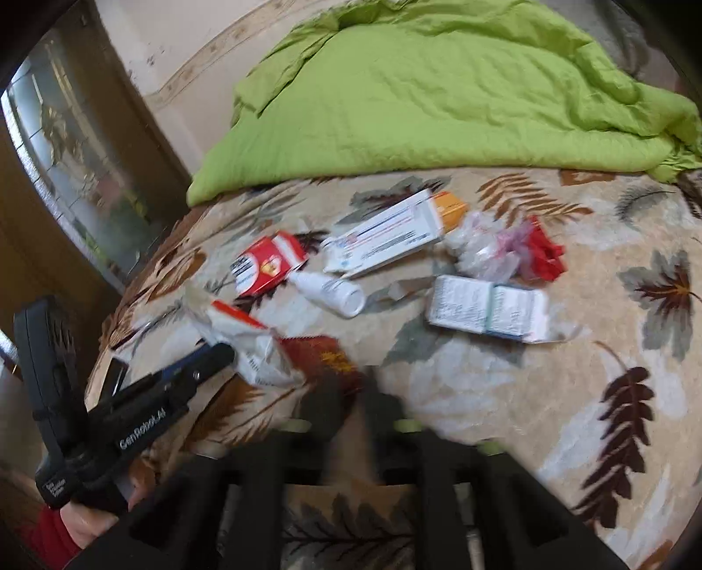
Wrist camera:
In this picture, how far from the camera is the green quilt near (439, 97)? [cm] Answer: about 35.0 cm
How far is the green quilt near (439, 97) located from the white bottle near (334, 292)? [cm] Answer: about 40.9 cm
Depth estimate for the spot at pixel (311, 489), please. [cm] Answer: about 15.1 cm
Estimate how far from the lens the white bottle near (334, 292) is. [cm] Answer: about 23.6 cm
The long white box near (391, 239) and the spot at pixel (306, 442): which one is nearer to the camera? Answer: the spot at pixel (306, 442)
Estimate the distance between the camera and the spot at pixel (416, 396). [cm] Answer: about 17.6 cm
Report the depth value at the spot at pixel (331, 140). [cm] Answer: about 42.5 cm
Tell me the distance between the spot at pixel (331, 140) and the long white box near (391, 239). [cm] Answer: about 30.5 cm
